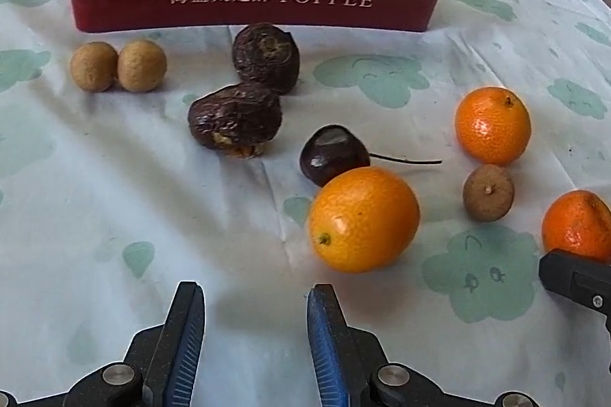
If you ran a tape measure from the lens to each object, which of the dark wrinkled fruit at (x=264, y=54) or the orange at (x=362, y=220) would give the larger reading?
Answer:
the dark wrinkled fruit
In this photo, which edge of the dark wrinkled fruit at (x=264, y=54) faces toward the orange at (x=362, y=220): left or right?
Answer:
right
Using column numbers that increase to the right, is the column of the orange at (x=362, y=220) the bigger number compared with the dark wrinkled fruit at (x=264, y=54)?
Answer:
yes
